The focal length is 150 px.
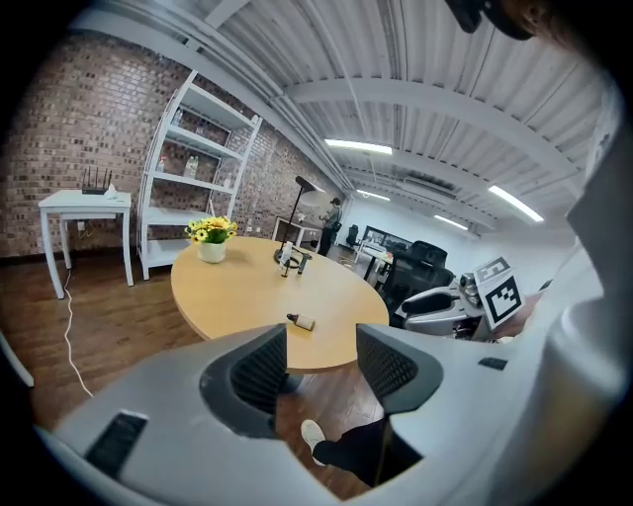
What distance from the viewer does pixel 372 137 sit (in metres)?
2.640

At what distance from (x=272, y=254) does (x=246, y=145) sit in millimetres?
2301

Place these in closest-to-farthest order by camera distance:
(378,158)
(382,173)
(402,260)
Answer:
1. (402,260)
2. (378,158)
3. (382,173)

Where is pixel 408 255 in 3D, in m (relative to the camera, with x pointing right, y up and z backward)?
(0.730, -0.059, -1.114)

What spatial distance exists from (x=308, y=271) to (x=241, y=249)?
0.381 metres

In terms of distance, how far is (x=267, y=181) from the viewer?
274.6cm

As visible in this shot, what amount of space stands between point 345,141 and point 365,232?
3754 mm

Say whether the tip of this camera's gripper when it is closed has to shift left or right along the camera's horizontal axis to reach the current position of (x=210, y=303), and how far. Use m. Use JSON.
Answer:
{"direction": "left", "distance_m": 0.303}

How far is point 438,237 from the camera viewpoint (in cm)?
438.6

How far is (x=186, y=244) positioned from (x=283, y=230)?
234.6 centimetres

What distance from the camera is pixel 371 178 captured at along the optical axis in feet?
14.693

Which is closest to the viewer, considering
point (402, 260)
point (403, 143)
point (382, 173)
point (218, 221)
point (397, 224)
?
point (218, 221)

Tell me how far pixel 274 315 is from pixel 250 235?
9.327 feet

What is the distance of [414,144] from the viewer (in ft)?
7.381

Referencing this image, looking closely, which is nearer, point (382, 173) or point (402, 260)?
point (402, 260)

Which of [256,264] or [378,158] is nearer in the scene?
[256,264]

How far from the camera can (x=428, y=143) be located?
201.0 cm

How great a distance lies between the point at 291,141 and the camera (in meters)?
2.791

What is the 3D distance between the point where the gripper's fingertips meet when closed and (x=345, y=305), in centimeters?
51.2

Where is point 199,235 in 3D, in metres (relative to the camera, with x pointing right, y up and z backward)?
(-0.419, 0.044, -0.437)

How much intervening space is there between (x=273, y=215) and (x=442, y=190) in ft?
13.961

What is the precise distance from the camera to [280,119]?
226.3cm

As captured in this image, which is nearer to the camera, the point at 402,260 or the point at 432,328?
the point at 432,328

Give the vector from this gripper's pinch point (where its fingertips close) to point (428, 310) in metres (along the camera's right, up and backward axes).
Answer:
(0.208, -0.071, -0.134)

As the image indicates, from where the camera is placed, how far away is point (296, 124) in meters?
2.296

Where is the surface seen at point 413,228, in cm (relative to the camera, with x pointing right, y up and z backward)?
(332.3, 69.0, -473.5)

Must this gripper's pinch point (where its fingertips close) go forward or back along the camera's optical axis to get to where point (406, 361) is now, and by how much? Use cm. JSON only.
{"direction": "back", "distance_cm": 6.1}
